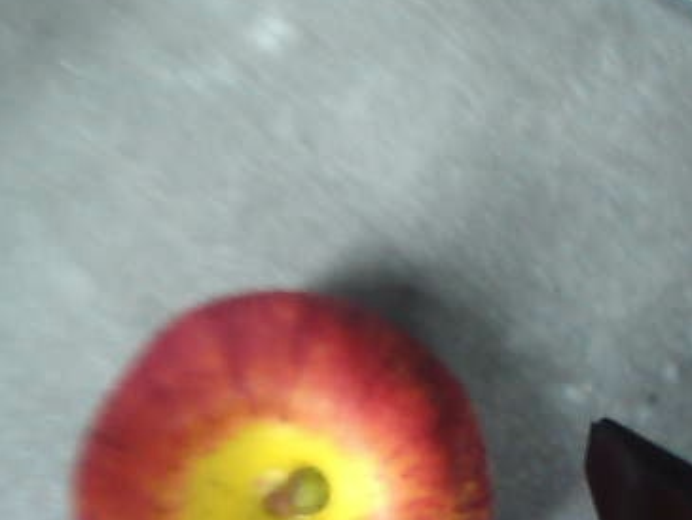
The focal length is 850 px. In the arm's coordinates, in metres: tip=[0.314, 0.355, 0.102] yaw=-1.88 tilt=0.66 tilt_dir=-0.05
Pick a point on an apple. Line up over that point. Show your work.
Apple: at (285, 479)
Where the gripper would land: (284, 450)
Error right in the picture ≈ 0.000 m
Error up in the picture ≈ -0.004 m
Picture right, in the arm's axes = (cos(yaw), sin(yaw)) = (cos(-1.88), sin(-1.88)) = (-0.304, -0.953)
Picture up, in the arm's axes = (-sin(yaw), cos(yaw)) = (0.953, -0.304)
Move = error right * picture right + error up * picture up = 0.000 * (-0.304, -0.953) + (-0.004) * (0.953, -0.304) = (-0.004, 0.001) m
Target = tip + move = (0.314, 0.355) + (-0.004, 0.001) = (0.310, 0.356) m
Length of the move = sqrt((-0.004)^2 + 0.001^2) = 0.004 m
Lined up before the move (within 0.02 m)? 0.004 < 0.02, so yes
